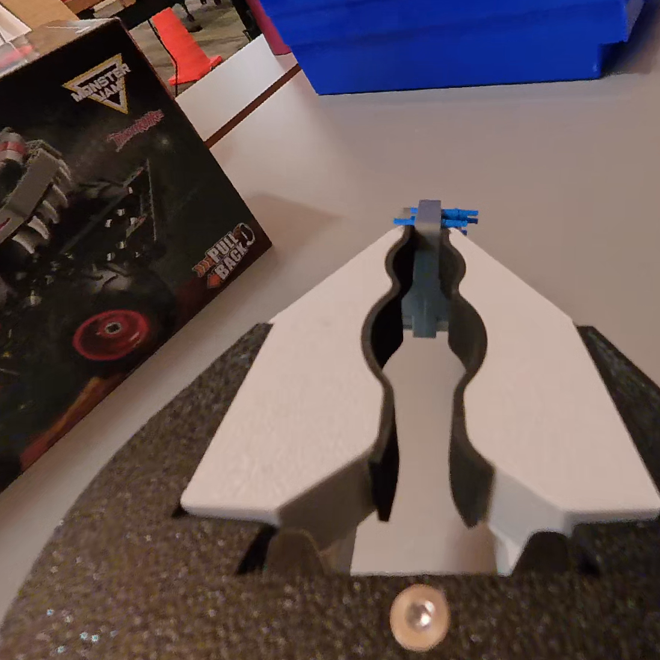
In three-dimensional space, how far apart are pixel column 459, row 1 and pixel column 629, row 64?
12.5 cm

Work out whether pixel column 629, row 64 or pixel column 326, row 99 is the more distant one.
Pixel column 326, row 99

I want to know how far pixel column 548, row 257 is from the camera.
21.6 cm

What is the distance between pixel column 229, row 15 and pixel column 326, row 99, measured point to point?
467.7 cm

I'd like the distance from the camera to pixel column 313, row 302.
10.5 cm

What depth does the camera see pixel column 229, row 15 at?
425.9 cm

